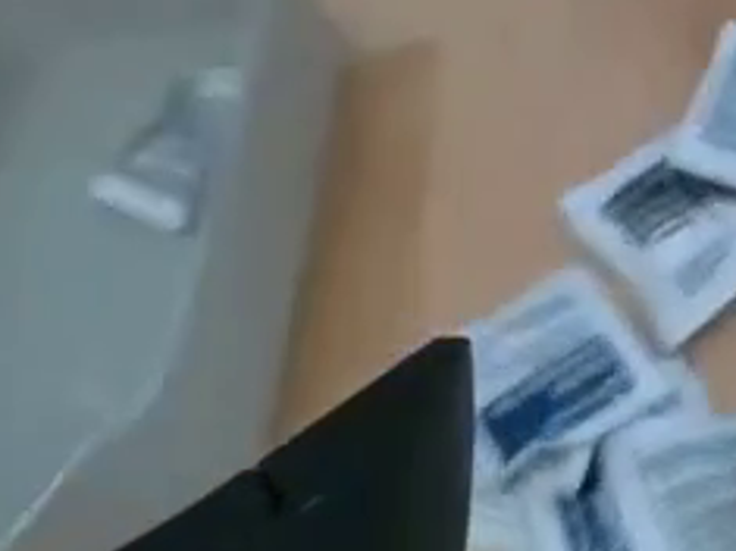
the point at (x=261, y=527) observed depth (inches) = 2.8
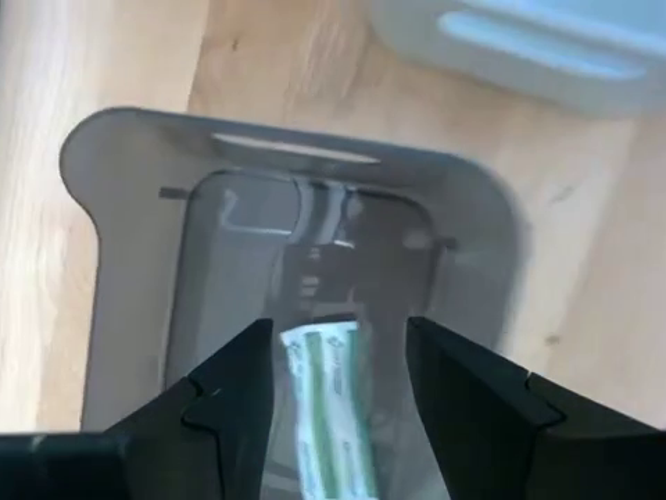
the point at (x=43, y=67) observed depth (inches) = 8.5
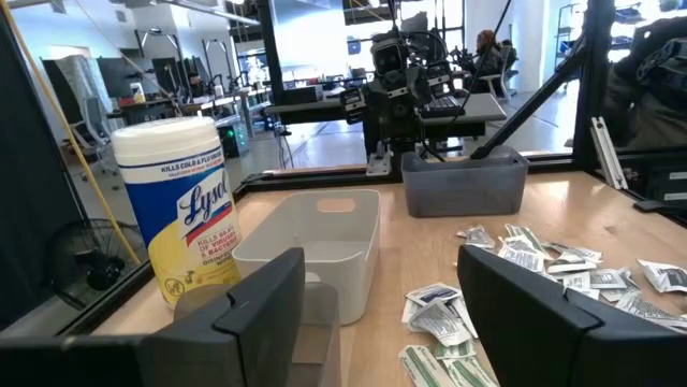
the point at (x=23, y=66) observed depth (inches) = 76.7
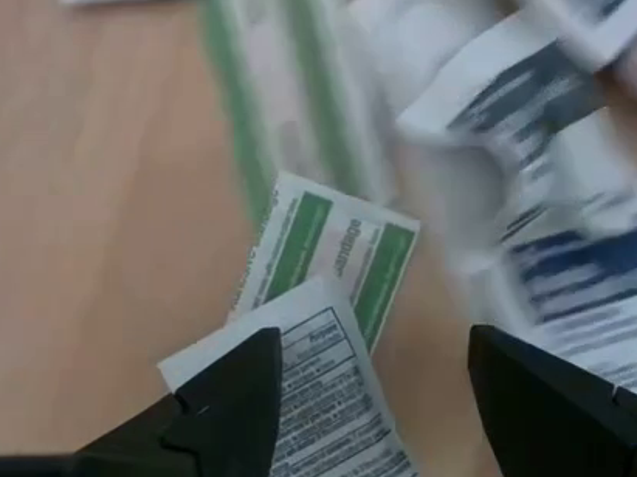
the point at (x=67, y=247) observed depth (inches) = 4.5
